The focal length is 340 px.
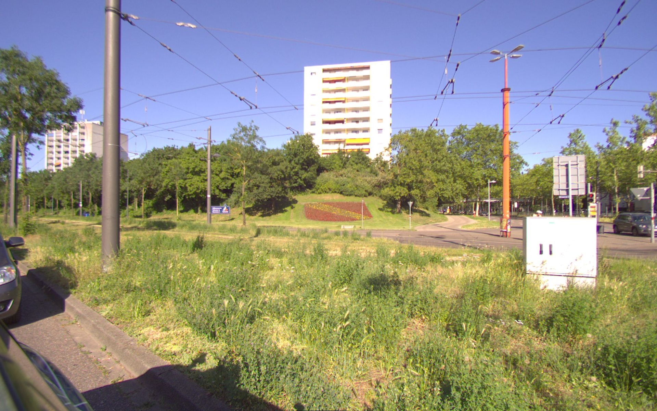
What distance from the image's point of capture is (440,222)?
4743 cm

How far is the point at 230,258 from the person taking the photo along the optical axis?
7520 mm

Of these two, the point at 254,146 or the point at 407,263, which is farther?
the point at 254,146

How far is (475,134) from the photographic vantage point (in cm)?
7149

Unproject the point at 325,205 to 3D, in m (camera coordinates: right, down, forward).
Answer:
(0.31, 0.12, 49.98)

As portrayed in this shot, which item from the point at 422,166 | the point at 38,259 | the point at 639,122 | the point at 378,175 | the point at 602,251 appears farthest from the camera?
the point at 378,175

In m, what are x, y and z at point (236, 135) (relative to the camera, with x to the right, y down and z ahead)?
(-6.31, -4.87, 24.80)

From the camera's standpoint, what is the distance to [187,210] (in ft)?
199

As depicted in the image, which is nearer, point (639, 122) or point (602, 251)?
point (602, 251)

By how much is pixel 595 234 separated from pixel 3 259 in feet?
30.8

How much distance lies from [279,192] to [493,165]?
46923 mm

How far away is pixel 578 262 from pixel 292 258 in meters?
6.06

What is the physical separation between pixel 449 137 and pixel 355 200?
34.6 metres

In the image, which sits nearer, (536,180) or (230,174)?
(230,174)

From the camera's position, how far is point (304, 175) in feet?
173

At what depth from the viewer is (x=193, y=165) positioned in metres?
51.9

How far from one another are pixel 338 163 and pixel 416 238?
3727 centimetres

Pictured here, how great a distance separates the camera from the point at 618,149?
44155 millimetres

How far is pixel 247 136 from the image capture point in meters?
25.7

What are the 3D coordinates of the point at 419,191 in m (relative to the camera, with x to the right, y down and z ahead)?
(13.07, -1.70, 46.47)

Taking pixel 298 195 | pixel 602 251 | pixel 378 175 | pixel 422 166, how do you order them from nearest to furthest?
pixel 602 251 < pixel 422 166 < pixel 298 195 < pixel 378 175

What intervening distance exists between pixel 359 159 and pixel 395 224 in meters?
22.4

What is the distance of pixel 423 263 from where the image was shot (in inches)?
330
